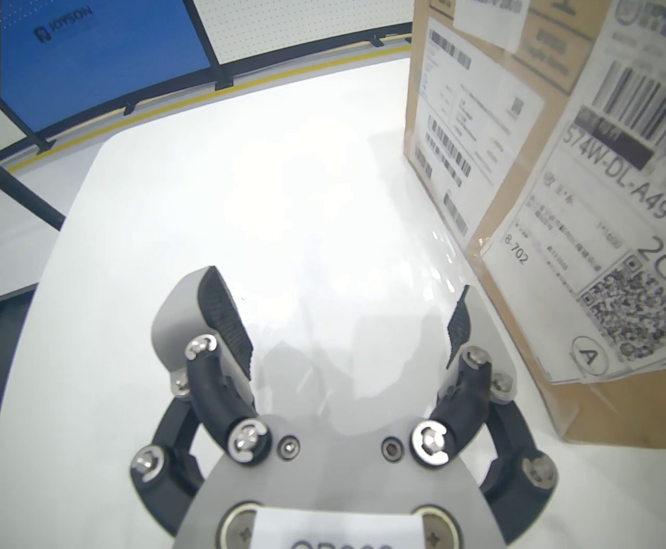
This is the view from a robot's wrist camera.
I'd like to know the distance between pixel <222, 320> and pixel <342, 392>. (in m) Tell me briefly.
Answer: I'd say 0.076 metres.
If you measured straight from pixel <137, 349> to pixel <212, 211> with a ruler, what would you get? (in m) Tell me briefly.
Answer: Close to 0.123 metres.
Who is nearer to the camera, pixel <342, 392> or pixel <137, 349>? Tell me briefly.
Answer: Pixel <342, 392> is closer to the camera.
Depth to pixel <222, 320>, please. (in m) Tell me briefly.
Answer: I'd estimate 0.099 metres.
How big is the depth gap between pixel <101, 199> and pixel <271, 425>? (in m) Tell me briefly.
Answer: 0.182 metres more distance.
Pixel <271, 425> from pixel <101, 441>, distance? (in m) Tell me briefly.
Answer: Roughly 0.152 metres in a straight line.
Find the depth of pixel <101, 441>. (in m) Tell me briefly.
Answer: It's 0.134 metres away.
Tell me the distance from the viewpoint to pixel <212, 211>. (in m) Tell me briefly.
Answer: I'd say 0.217 metres.
